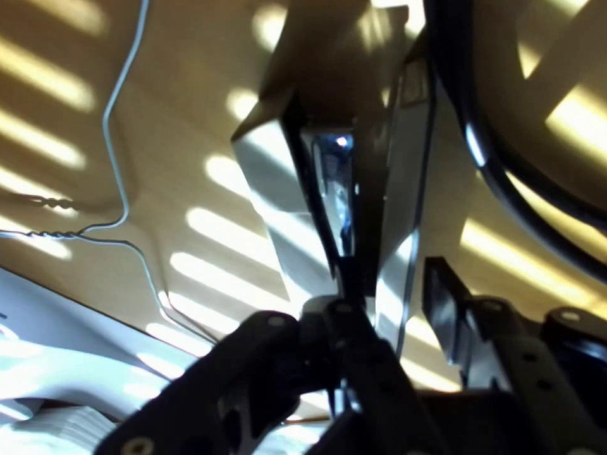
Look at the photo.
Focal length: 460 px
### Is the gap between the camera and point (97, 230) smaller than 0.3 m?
Yes

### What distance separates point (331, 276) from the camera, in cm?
16.2

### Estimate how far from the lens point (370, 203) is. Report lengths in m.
0.184

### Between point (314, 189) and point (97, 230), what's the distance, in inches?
4.8

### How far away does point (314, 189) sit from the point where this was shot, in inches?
5.9

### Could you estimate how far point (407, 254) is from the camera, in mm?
165

